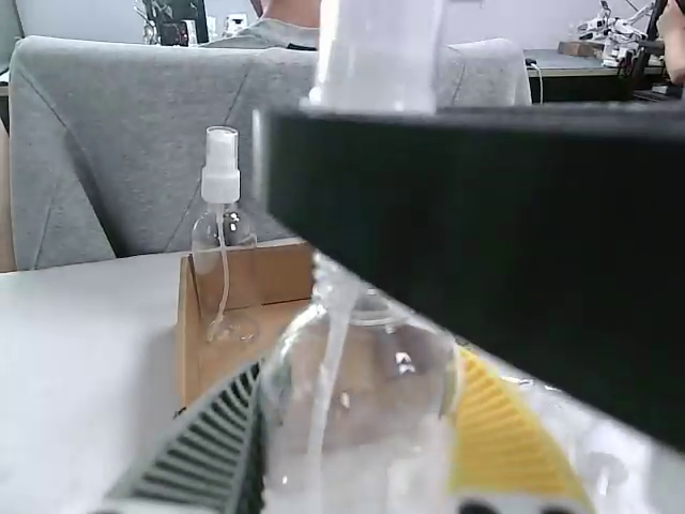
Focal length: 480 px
the held bottle at x=364, y=376 camera range (mm): 90
lens-to-surface at x=386, y=231 distance (mm): 59
the surface at x=95, y=328 camera distance (mm): 354
the surface at x=253, y=310 range from camera (mm): 351
estimated depth of the surface at x=370, y=344 (mm): 90
the surface at x=583, y=337 depth from viewpoint (mm): 45
